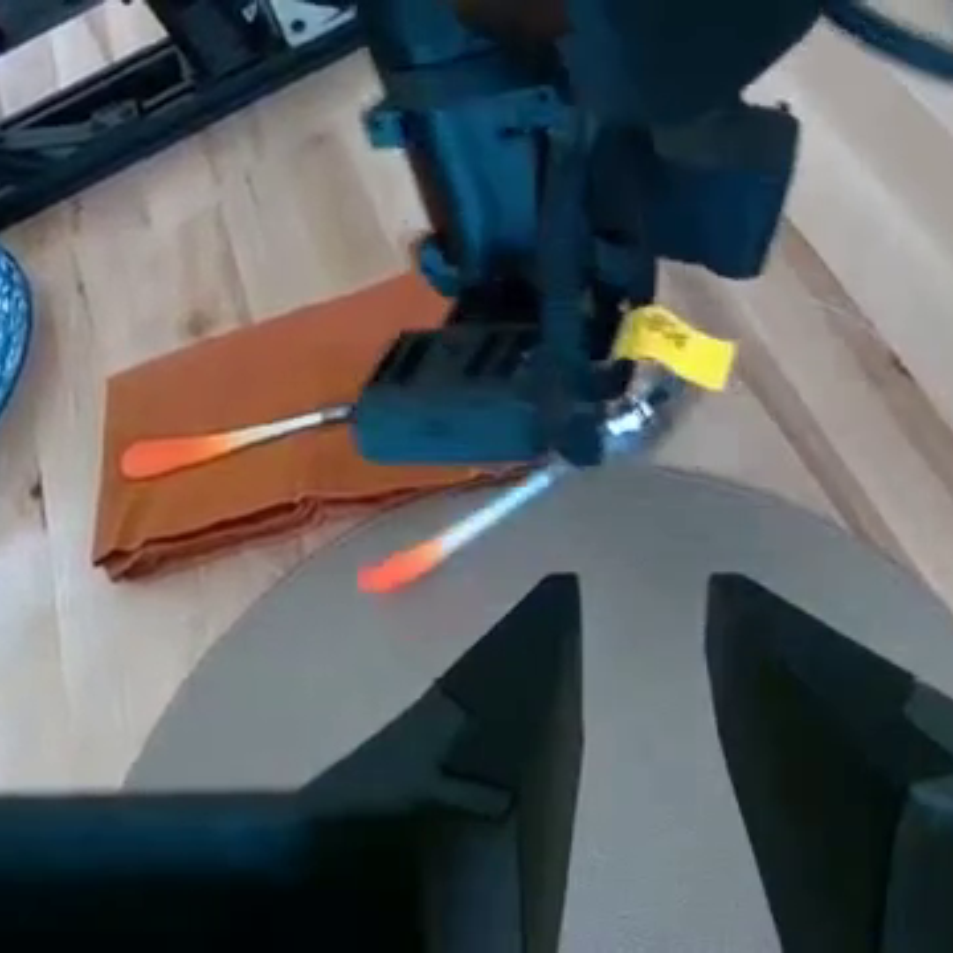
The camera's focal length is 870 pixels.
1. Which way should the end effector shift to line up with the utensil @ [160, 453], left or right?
left
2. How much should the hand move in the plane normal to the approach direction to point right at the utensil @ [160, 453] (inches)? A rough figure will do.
left 8 / down 3
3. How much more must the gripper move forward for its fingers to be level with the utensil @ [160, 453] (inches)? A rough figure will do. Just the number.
12
